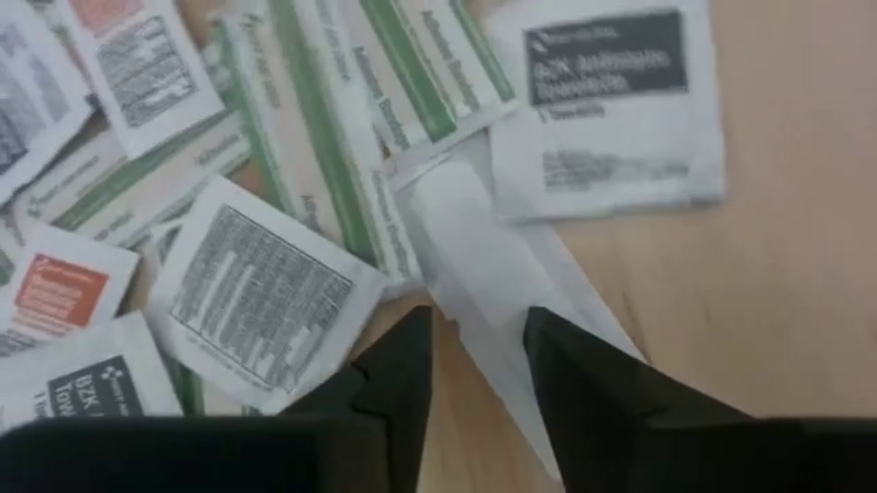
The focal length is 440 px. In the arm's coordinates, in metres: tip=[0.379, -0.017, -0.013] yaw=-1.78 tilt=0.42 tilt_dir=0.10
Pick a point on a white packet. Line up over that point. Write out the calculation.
White packet: at (610, 148)
Going straight down, the gripper lands at: (482, 322)
Gap right in the image ≈ 0.030 m
Gap up in the image ≈ 0.041 m
Image right, in the arm's axes = (cos(yaw), sin(yaw)) = (cos(-1.78), sin(-1.78)) = (-0.208, -0.978)
Image up, in the arm's axes = (-sin(yaw), cos(yaw)) = (0.978, -0.208)
Move = gap right × image right + gap up × image up = 0.030 × (-0.208, -0.978) + 0.041 × (0.978, -0.208) = (0.034, -0.038) m
Target = tip + move = (0.379, -0.017) + (0.034, -0.038) = (0.413, -0.055) m
Length of the move = √(0.034² + (-0.038)²) = 0.051 m
Already lined up (within 0.02 m)? 0.051 ≥ 0.02, so no
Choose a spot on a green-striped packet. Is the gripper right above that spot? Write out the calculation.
Green-striped packet: at (299, 100)
Going straight down, the gripper lands at: (482, 322)
Gap right in the image ≈ -0.047 m
Gap up in the image ≈ 0.057 m
Image right, in the arm's axes = (cos(yaw), sin(yaw)) = (cos(-1.78), sin(-1.78)) = (-0.208, -0.978)
Image up, in the arm's axes = (-sin(yaw), cos(yaw)) = (0.978, -0.208)
Move = gap right × image right + gap up × image up = -0.047 × (-0.208, -0.978) + 0.057 × (0.978, -0.208) = (0.066, 0.034) m
Target = tip + move = (0.379, -0.017) + (0.066, 0.034) = (0.445, 0.017) m
Length of the move = √(0.066² + 0.034²) = 0.074 m
Lined up (within 0.02 m)? 0.074 ≥ 0.02, so no
